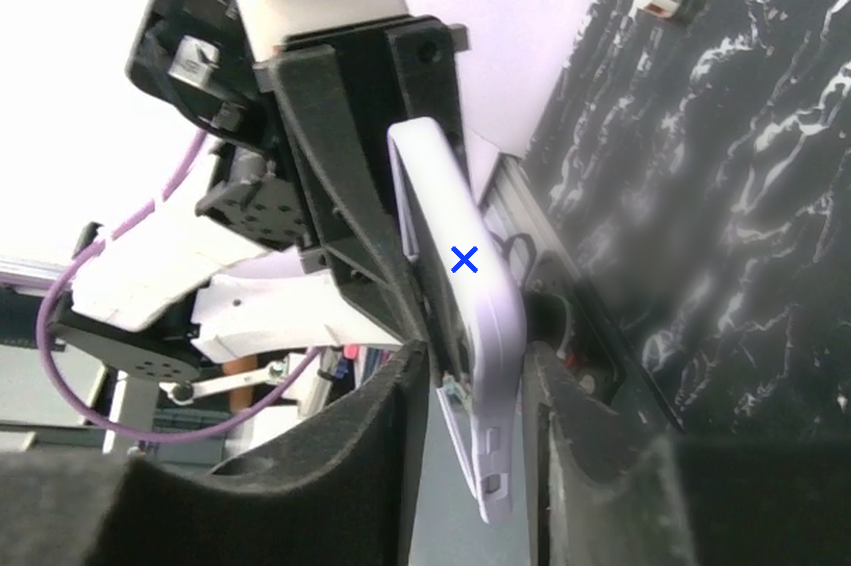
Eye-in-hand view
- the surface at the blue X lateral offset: 0.1 centimeters left
